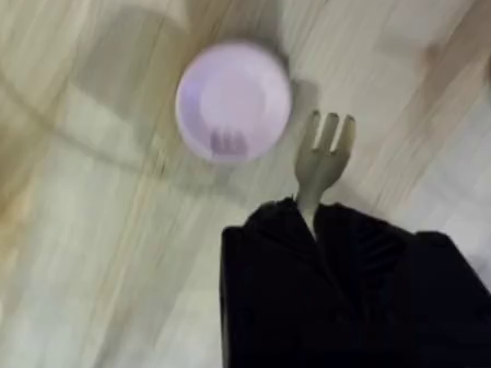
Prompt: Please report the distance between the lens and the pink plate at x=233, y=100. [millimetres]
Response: about 277 mm

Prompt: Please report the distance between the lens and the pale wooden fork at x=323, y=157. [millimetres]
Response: about 199 mm

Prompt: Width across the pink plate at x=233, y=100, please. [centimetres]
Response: about 7.9 cm

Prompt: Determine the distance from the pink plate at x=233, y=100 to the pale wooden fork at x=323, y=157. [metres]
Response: about 0.099 m

